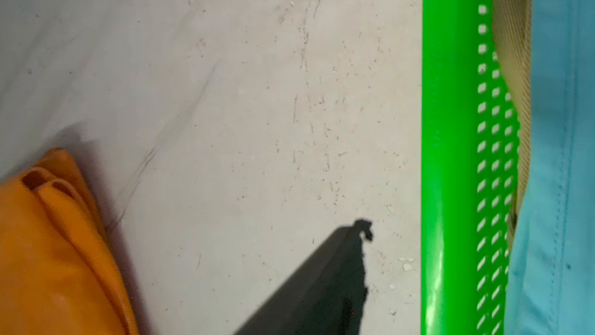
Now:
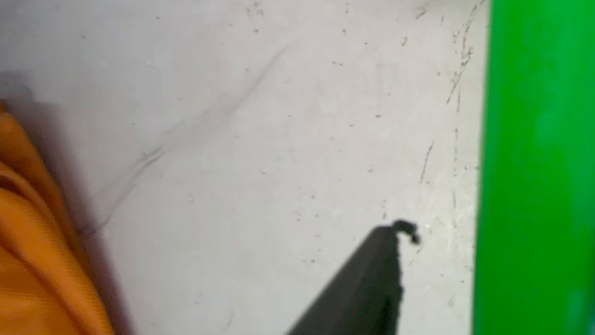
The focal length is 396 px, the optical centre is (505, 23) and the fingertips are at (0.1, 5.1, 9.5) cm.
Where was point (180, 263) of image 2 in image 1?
[168, 228]
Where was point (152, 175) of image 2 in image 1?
[149, 170]
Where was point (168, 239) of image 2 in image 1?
[160, 213]
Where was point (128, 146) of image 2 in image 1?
[135, 155]
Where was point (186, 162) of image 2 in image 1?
[168, 153]
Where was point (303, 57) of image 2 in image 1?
[227, 64]
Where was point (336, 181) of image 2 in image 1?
[251, 137]
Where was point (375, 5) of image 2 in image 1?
[260, 22]
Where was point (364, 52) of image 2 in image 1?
[257, 51]
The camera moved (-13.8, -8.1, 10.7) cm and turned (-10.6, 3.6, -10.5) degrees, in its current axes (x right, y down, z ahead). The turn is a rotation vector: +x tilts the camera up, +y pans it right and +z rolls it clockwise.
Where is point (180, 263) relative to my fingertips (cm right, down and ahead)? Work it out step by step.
In image 1: (168, 228)
Lens distortion: small
Without the rotation = (168, 228) rotated by (10.6, -3.6, 10.5) degrees = (120, 87)
Shift in y = 87 - 263 = -176 px
Pixels from centre = 87 - 23 = 64 px
Depth = (focal length · move down - pixels from centre · move ahead) / shift = (396 · (-8.1) - 64 · 10.7) / (-176) = (-3207.6 - 684.8) / (-176) = -3892.4 / (-176) = 22.1 cm
Right of the camera ≈ -18.2 cm
Down from the camera ≈ 12.5 cm
From the fingertips = (right, down, depth) - fingertips = (-18.2, 12.5, 22.1) - (0.1, 5.1, 9.5) = (-18.3, 7.4, 12.6) cm
If I closed now, would that point be between the fingertips? no
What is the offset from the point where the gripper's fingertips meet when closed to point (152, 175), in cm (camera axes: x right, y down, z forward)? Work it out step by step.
In image 1: (149, 170)
Lens distortion: small
Without the rotation = (149, 170) rotated by (10.6, -3.6, 10.5) degrees = (100, 28)
Shift in y = 28 - 175 = -147 px
Pixels from centre = 28 - 23 = 5 px
Depth = (focal length · move down - pixels from centre · move ahead) / shift = (396 · (-8.1) - 5 · 10.7) / (-147) = (-3207.6 - 53.5) / (-147) = -3261.1 / (-147) = 22.2 cm
Right of the camera ≈ -19.9 cm
Down from the camera ≈ 8.0 cm
From the fingertips = (right, down, depth) - fingertips = (-19.9, 8.0, 22.2) - (0.1, 5.1, 9.5) = (-20.0, 2.9, 12.7) cm
If I closed now, would that point be between the fingertips? no
